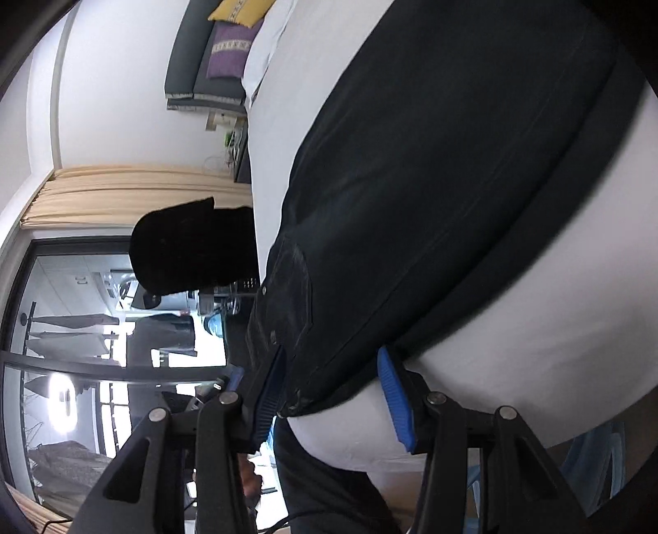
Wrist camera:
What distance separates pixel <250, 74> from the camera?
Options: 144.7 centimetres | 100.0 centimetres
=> 100.0 centimetres
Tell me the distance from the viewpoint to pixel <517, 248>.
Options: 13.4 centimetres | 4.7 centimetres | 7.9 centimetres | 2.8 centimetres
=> 7.9 centimetres
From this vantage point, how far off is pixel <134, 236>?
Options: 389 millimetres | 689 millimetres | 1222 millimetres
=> 1222 millimetres
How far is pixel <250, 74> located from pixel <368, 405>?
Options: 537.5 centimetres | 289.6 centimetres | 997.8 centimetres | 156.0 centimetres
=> 156.0 centimetres
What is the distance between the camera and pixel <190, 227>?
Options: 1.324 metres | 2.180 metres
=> 1.324 metres
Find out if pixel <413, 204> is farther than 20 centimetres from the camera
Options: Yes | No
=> No
